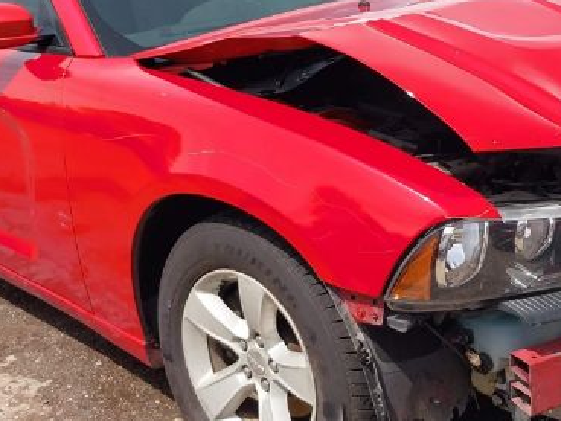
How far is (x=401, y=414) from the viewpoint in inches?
98.3

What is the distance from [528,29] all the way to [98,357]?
6.49 ft

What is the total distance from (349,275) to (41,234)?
1.41 meters

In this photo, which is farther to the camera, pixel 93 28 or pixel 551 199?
pixel 93 28

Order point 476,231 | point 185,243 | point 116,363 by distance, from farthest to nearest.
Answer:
point 116,363
point 185,243
point 476,231

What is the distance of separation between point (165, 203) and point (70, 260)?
0.58 meters

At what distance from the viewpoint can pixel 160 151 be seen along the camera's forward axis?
2.87 metres

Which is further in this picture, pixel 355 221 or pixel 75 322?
pixel 75 322

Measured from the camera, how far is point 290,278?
2567 millimetres

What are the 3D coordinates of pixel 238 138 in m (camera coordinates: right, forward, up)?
(-0.11, 2.67, 0.19)

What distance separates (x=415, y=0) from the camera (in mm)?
3313

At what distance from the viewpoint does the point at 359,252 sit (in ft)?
7.85

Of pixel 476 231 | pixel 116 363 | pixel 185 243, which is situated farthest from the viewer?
pixel 116 363

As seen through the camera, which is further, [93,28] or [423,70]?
[93,28]

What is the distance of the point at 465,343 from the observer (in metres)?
2.47

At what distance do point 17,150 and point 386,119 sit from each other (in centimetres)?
125

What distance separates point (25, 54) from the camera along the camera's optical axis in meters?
3.37

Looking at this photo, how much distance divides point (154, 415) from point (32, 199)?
0.80 metres

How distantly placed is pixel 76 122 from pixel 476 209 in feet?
4.36

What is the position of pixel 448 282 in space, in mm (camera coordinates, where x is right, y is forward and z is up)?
(382, 2367, -164)

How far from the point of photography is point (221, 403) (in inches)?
117

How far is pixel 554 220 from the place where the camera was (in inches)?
96.9

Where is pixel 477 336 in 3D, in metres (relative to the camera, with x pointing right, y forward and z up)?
(0.46, 2.45, -0.29)
